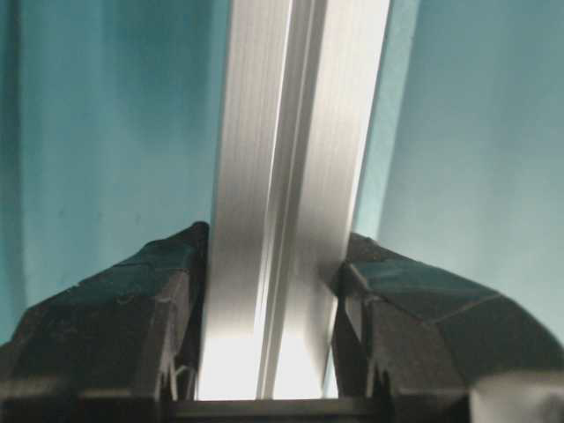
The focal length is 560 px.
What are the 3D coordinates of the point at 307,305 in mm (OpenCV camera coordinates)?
(8, 22, 124)

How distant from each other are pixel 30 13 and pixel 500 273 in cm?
27.0

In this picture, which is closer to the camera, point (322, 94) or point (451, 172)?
point (322, 94)

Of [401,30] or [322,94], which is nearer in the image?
[322,94]

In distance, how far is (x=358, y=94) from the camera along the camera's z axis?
112 mm

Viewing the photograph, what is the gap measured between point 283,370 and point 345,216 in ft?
0.129

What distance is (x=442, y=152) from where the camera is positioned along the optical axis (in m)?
0.285

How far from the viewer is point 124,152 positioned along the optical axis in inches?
11.18

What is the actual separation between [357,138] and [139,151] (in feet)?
0.620

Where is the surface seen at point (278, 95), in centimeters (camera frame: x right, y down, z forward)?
(0.1, -2.2, 11.2)

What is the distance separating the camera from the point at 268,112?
0.368ft

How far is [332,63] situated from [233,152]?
26mm

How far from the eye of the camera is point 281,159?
0.117 m

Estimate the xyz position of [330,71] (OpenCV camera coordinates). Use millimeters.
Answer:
(11, -27, 110)

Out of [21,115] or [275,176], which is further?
[21,115]

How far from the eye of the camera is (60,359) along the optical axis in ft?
0.232

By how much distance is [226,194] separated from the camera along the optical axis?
0.116 meters

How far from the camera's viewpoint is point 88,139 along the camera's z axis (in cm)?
28.4

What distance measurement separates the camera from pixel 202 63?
0.270m

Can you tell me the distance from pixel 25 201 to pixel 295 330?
0.716ft

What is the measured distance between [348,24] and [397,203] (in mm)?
196
